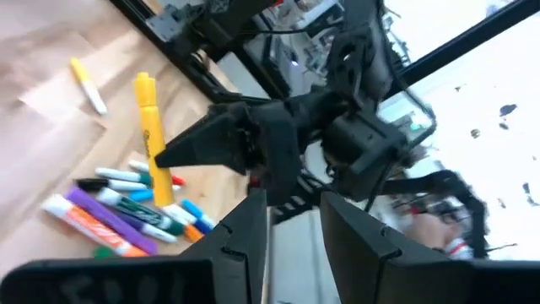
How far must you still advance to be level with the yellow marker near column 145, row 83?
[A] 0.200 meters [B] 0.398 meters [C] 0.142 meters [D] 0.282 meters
[C]

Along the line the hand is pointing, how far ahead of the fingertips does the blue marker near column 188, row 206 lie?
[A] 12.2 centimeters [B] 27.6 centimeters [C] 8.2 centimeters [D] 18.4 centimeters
[B]

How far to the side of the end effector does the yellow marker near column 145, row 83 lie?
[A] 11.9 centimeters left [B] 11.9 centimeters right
[A]

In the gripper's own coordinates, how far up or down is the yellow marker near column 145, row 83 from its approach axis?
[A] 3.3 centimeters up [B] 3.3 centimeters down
[A]

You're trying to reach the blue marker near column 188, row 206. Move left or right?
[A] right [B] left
[B]

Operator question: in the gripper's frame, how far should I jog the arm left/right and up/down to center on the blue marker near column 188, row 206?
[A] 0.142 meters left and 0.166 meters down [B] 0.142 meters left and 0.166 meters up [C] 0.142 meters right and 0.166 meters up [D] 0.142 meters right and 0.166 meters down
[A]

